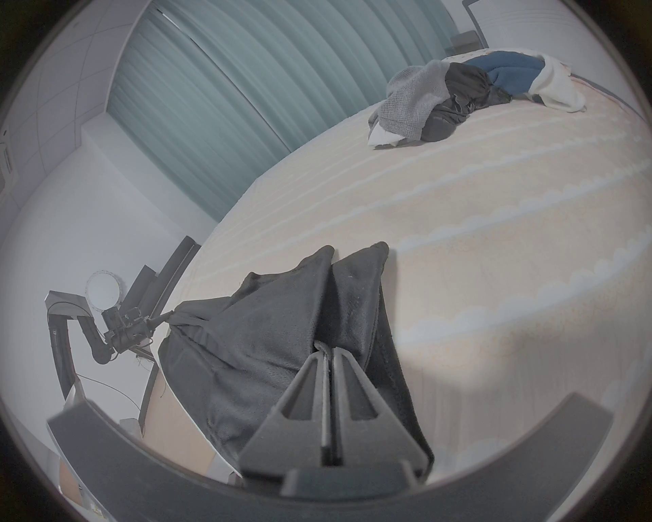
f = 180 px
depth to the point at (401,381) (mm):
88
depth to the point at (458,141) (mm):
190
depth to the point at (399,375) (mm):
91
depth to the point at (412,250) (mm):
143
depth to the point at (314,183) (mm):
392
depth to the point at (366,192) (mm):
241
